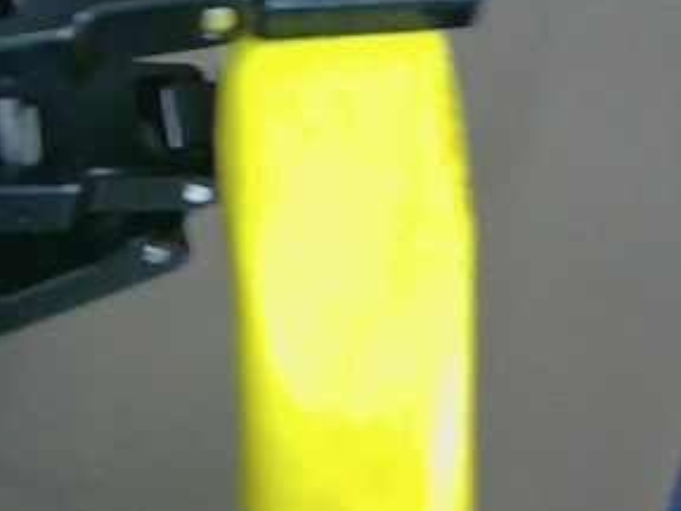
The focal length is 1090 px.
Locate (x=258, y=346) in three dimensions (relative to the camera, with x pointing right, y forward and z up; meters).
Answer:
(-0.011, 0.154, -0.013)

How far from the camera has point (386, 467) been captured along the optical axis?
152 millimetres

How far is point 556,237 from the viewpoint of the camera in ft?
1.31

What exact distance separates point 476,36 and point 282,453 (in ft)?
0.95

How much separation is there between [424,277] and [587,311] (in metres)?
0.25

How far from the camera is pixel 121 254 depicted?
0.583ft

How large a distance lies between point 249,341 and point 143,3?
0.160ft

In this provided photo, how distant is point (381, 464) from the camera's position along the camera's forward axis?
5.97 inches

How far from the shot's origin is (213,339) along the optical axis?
48.0 cm

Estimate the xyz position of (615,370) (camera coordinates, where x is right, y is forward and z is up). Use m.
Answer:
(0.097, 0.388, -0.040)

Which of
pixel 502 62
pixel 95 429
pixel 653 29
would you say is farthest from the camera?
pixel 95 429

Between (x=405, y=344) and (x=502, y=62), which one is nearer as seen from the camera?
(x=405, y=344)

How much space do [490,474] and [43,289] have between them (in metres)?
0.27

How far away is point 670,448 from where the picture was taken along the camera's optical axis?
0.38 meters

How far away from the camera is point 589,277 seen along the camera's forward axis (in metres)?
0.39

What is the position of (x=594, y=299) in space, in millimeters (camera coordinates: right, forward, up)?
(90, 391, -15)

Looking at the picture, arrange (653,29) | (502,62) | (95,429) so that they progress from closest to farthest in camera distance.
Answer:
(653,29) < (502,62) < (95,429)

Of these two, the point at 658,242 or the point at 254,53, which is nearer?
the point at 254,53

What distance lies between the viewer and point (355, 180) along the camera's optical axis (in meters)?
0.15

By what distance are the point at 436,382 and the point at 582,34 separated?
27.0 cm

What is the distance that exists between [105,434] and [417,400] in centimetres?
38.6

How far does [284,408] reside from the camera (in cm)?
15.3

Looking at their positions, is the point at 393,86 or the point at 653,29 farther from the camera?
the point at 653,29
